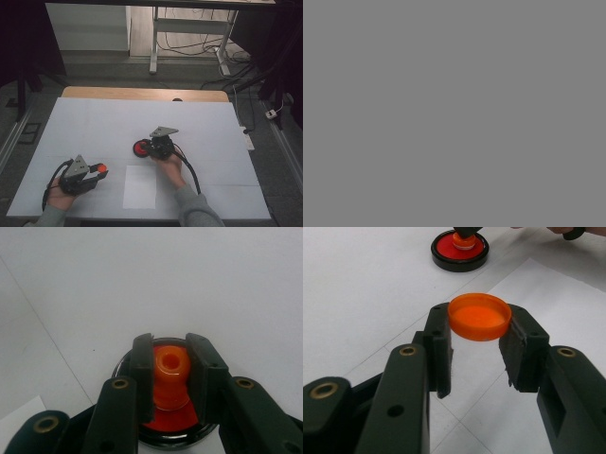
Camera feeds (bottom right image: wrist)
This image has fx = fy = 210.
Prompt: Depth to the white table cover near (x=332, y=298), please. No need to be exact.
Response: 22 centimetres

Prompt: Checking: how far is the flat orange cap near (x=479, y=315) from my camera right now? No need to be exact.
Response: 11 centimetres

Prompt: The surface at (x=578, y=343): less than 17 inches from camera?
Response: Yes

